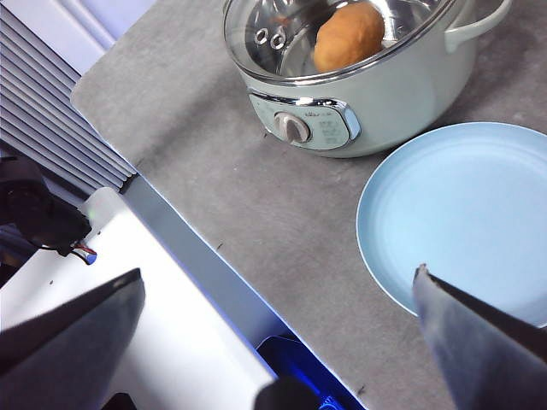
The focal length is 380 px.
Locate a plate and estimate the distance from the camera (inches). -> (466, 218), 14.0 inches
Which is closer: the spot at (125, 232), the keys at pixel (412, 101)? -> can't see any keys
